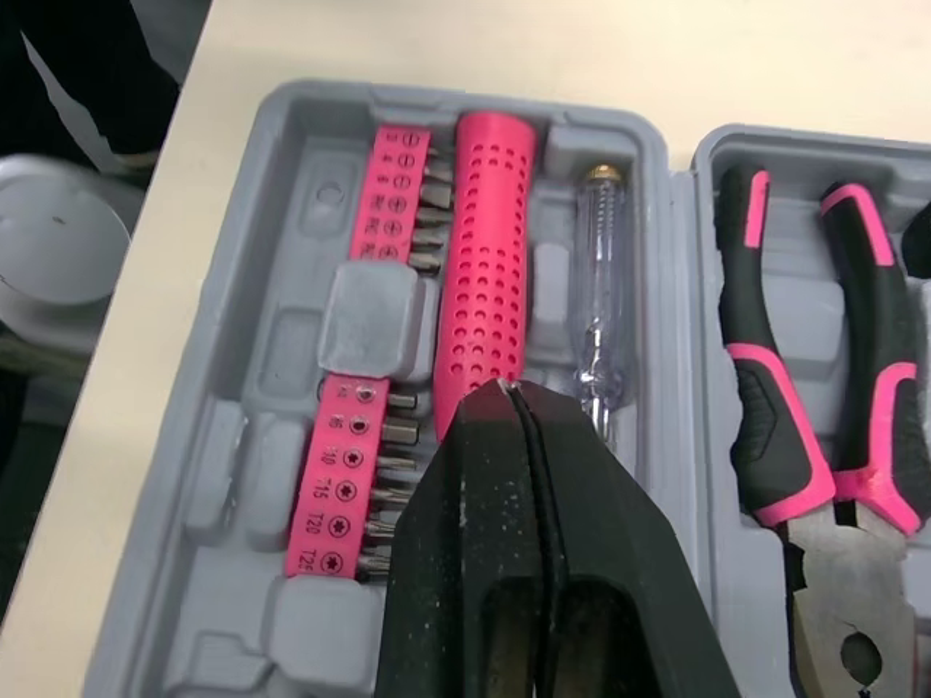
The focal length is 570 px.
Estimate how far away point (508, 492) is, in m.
0.063
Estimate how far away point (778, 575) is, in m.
0.127
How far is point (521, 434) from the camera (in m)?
0.072
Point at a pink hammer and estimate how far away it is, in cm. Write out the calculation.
Pixel: (489, 247)
Edges: (446, 274), (525, 282)
Apparent span = √((525 − 446)² + (282 − 274)²) = 79 px
Real span ≈ 2.1 cm
Depth = focal length × real span / apparent span = 570 × 2.1 / 79 = 15.2 cm
